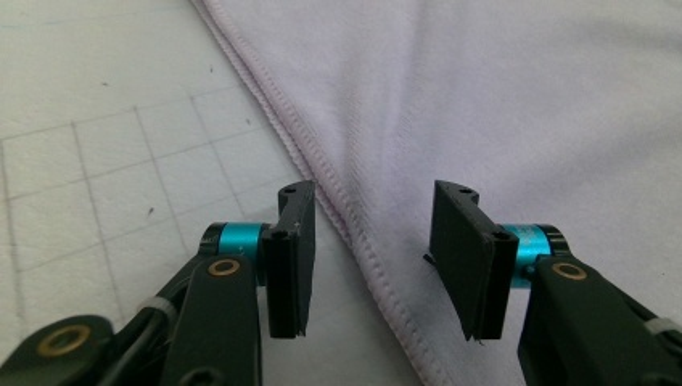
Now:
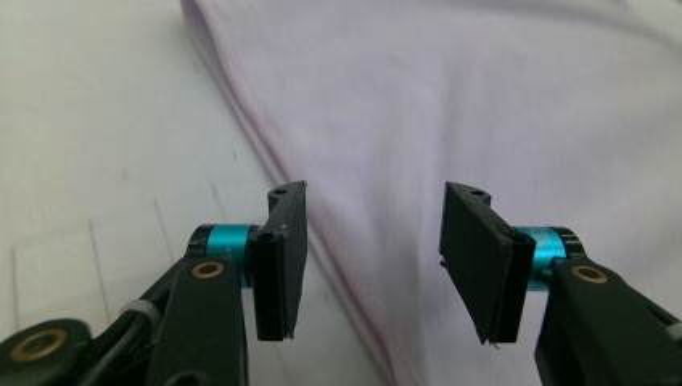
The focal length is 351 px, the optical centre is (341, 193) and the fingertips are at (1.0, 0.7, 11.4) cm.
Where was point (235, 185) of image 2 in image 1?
[212, 93]
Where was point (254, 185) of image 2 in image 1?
[230, 94]
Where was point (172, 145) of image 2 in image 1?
[151, 60]
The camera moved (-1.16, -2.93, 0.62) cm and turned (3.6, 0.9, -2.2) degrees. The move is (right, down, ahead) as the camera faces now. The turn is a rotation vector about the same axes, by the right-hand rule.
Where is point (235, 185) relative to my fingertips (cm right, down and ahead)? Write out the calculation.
In image 1: (212, 93)
Lens distortion: small
Without the rotation = (212, 93) rotated by (-3.6, -0.9, 2.2) degrees = (211, 111)
Parallax in y = 111 − 185 = -74 px
Pixels from centre = 111 − 193 = -82 px
Depth = (focal length × move down − pixels from centre × move ahead) / parallax = (351 × (-2.93) − (-82) × 0.62) / (-74) = (-1028.43 − (-50.84)) / (-74) = -977.59 / (-74) = 13.2 cm
Right of the camera = (x − centre x) × depth / focal length = (235 − 341) × 13.2 / 351 = -4.0 cm
Down from the camera = (y − centre y) × depth / focal length = (185 − 193) × 13.2 / 351 = -0.3 cm
Offset = (right, down, depth) − fingertips = (-4.0, -0.3, 13.2) − (1.0, 0.7, 11.4) = (-5.0, -1.0, 1.8) cm
Between the fingers? no
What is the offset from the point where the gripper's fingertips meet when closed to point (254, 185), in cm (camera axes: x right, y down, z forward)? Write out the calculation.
In image 1: (230, 94)
Lens distortion: small
Without the rotation = (230, 94) rotated by (-3.6, -0.9, 2.2) degrees = (229, 113)
Parallax in y = 113 − 185 = -72 px
Pixels from centre = 113 − 193 = -80 px
Depth = (focal length × move down − pixels from centre × move ahead) / parallax = (351 × (-2.93) − (-80) × 0.62) / (-72) = (-1028.43 − (-49.6)) / (-72) = -978.83 / (-72) = 13.6 cm
Right of the camera = (x − centre x) × depth / focal length = (254 − 341) × 13.6 / 351 = -3.4 cm
Down from the camera = (y − centre y) × depth / focal length = (185 − 193) × 13.6 / 351 = -0.3 cm
Offset = (right, down, depth) − fingertips = (-3.4, -0.3, 13.6) − (1.0, 0.7, 11.4) = (-4.4, -1.0, 2.2) cm
Between the fingers? no
